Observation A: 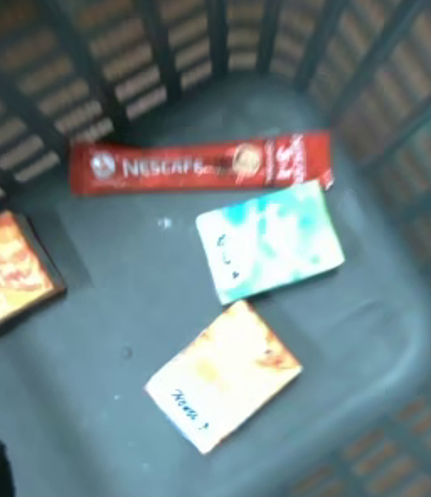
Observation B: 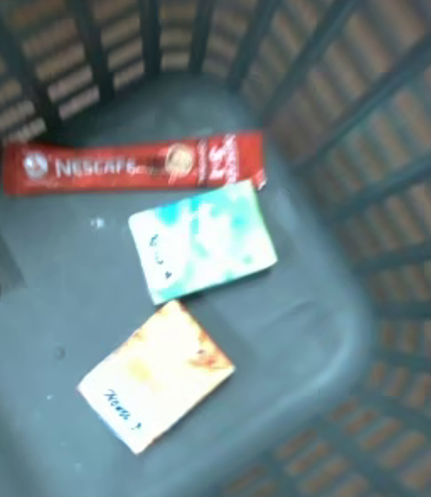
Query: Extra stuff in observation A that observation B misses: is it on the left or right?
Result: Left.
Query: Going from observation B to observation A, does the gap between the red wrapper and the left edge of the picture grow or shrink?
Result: Grow.
